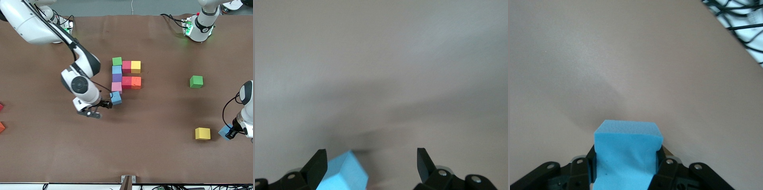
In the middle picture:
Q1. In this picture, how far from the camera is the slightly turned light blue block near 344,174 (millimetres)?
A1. 221

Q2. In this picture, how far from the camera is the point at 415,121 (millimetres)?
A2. 248

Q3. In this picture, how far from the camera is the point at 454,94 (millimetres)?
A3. 237

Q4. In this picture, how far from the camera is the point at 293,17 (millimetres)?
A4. 229

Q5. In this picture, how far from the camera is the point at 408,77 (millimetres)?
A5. 236

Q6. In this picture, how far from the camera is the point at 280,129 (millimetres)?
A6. 262

